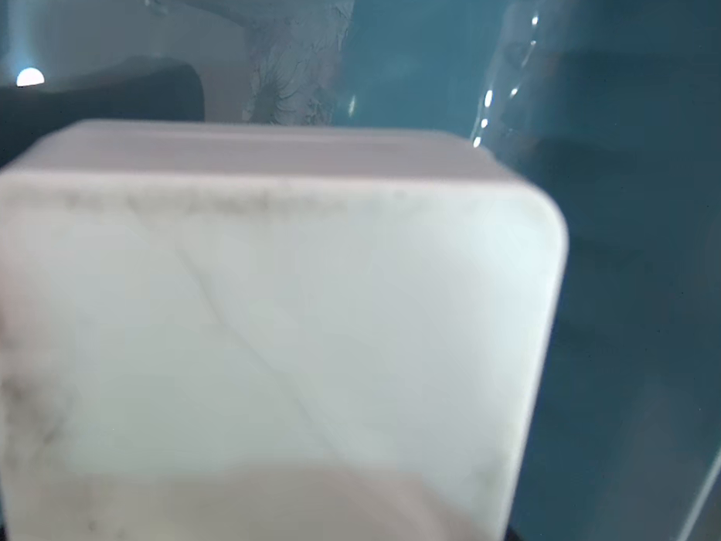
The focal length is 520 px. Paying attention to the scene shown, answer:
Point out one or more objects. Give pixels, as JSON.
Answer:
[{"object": "pale blue case", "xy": [254, 381]}]

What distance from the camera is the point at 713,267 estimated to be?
0.132 m

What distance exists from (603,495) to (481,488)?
93 mm

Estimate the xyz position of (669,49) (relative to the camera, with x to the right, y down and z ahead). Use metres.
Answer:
(0.070, -0.049, 0.133)

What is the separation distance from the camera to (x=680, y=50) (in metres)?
0.132

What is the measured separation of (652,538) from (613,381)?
0.033 meters

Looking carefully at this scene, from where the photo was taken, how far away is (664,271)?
13.7 centimetres

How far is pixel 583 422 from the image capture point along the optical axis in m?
0.149

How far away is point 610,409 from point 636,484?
0.052 ft

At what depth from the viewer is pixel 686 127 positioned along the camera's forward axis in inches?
5.22

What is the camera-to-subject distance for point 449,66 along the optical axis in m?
0.134

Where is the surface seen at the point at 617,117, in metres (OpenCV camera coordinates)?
(0.061, -0.037, 0.140)

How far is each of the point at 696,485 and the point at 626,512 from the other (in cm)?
1.7

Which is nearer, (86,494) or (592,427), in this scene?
(86,494)

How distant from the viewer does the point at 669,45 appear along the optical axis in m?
0.133

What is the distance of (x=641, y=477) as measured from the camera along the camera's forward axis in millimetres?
143

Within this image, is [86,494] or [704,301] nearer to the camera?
[86,494]

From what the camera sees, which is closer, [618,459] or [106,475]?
[106,475]
